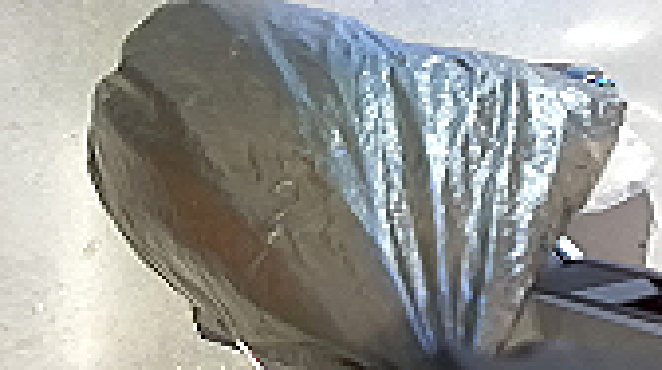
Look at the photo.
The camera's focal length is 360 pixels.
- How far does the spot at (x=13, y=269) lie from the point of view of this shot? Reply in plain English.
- Around 59.3cm.
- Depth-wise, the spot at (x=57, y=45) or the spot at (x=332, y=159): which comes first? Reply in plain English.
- That's the spot at (x=332, y=159).
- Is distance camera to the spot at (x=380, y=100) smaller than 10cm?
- No.
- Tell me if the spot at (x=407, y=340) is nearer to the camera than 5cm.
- No.
